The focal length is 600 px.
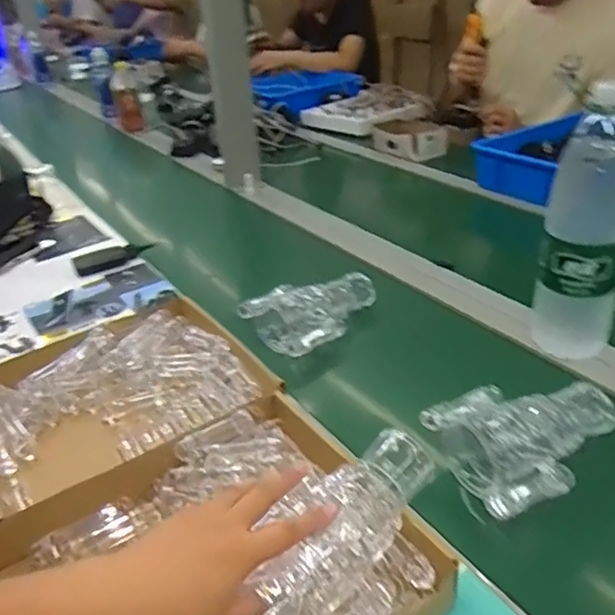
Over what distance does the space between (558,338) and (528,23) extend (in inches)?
48.06

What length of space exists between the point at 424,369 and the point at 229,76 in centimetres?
87.4

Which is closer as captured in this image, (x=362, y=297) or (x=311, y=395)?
(x=311, y=395)

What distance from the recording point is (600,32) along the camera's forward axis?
4.894ft

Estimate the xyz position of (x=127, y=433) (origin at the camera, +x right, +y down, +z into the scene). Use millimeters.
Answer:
(-201, 140, 671)

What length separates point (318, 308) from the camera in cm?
84.6

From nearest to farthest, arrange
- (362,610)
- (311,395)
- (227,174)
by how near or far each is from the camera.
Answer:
(362,610) → (311,395) → (227,174)

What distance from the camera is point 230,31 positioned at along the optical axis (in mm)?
1346

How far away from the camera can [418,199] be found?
5.435ft

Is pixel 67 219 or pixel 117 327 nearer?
pixel 117 327

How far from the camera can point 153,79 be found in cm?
268.1

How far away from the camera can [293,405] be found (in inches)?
26.32

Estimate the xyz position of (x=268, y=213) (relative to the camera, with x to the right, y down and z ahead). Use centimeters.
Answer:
(-9.0, -21.8, 139.8)

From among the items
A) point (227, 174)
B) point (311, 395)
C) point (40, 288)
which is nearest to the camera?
point (311, 395)

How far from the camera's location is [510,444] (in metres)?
0.594

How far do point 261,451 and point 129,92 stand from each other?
5.307 ft

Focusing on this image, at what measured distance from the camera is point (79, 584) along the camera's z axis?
1.221 ft

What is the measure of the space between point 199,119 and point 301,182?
331 mm

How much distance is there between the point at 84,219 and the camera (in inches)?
50.77

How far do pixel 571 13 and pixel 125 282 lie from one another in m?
1.337

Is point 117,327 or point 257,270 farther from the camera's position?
point 257,270

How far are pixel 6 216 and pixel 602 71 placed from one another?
1420 mm

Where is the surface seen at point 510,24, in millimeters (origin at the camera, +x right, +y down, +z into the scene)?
(560, -779, 1672)
